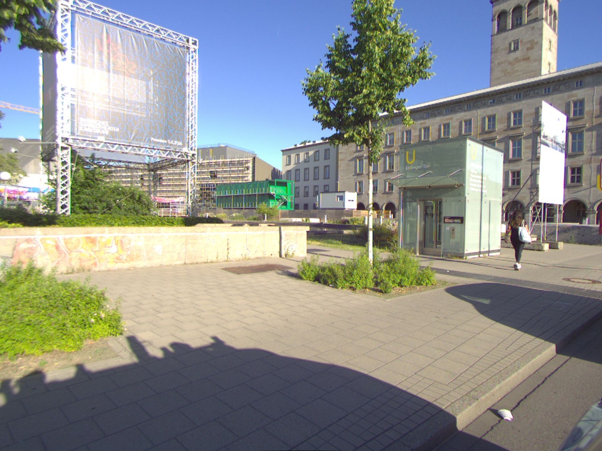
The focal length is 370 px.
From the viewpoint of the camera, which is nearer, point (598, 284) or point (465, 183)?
point (598, 284)

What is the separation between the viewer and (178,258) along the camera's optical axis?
9.36m

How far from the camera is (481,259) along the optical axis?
1261cm

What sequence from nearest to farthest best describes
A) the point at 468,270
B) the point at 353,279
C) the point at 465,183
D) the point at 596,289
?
the point at 353,279, the point at 596,289, the point at 468,270, the point at 465,183

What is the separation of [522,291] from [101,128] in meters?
14.5

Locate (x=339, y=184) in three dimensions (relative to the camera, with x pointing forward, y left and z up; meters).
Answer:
(78.28, -8.22, 8.24)

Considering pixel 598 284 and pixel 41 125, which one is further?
pixel 41 125

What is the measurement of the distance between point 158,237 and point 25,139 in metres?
8.42

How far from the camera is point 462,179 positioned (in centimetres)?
1327

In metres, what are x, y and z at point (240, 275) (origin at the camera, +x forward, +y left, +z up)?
(8.03, 1.29, -1.03)

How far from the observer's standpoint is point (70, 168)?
1514 cm

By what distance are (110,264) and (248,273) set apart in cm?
310

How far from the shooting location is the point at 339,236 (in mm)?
20870

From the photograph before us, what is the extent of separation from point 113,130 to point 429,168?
12.2m

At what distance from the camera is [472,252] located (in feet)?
44.3

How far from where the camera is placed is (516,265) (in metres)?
11.1

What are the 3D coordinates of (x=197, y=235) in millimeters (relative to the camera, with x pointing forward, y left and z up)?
(9692, 2675, -244)

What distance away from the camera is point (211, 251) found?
393 inches

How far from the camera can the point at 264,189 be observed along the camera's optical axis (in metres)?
77.3

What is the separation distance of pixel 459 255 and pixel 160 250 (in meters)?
10.1

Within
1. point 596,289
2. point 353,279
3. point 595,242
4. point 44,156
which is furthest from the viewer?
point 595,242

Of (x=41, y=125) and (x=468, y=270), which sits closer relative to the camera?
(x=468, y=270)

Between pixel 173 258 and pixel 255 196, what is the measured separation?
7120cm
